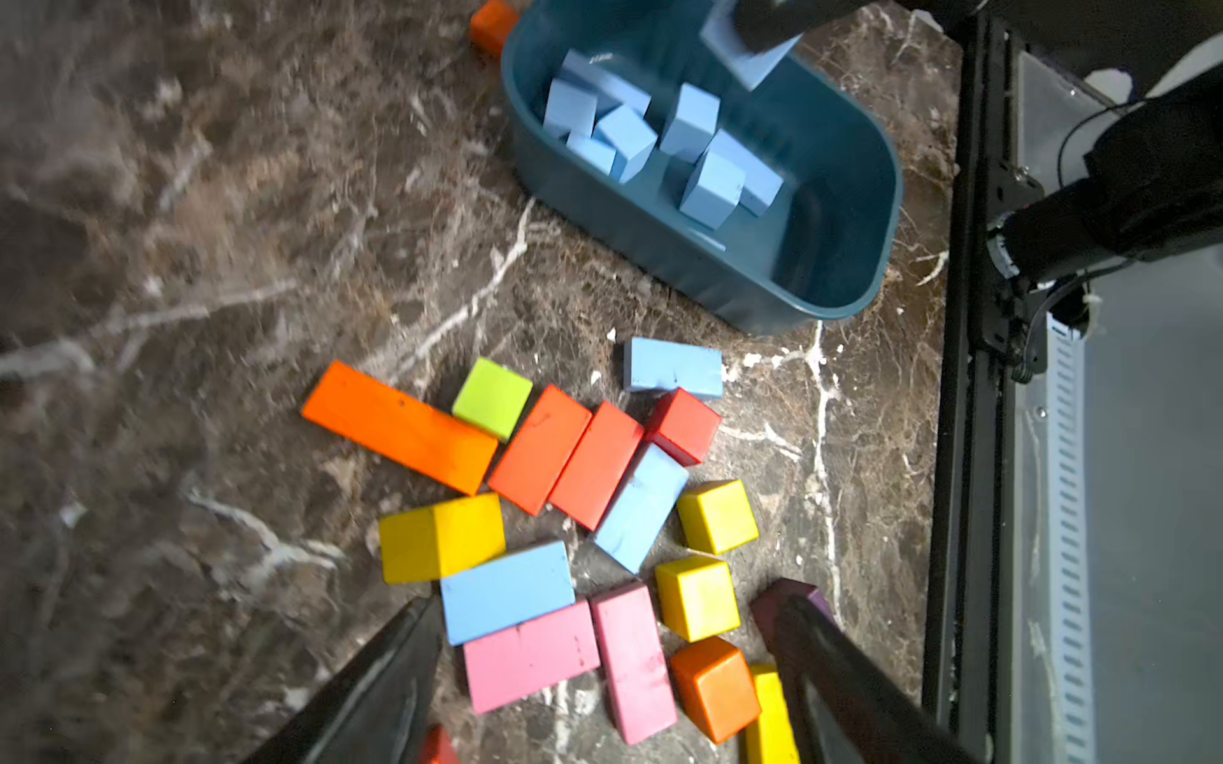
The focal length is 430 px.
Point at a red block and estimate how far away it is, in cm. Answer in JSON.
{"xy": [681, 425], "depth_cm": 23.4}
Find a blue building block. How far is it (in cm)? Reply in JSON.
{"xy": [656, 479], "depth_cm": 23.7}
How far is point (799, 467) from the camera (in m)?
0.281
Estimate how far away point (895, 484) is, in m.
0.298
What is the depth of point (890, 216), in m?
0.266
